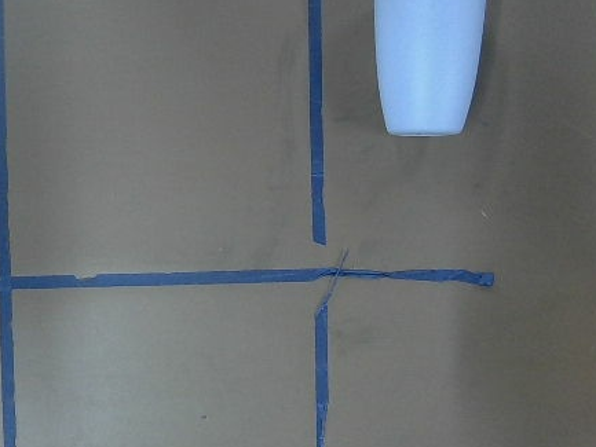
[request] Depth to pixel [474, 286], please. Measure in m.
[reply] 0.511 m
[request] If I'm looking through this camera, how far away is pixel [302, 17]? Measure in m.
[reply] 0.505 m
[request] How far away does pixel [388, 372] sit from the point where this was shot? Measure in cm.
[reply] 50.6 cm
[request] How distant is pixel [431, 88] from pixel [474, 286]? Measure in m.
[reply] 0.161 m
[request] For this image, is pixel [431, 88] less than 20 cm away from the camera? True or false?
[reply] False
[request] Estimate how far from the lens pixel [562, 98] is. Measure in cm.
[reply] 51.9 cm
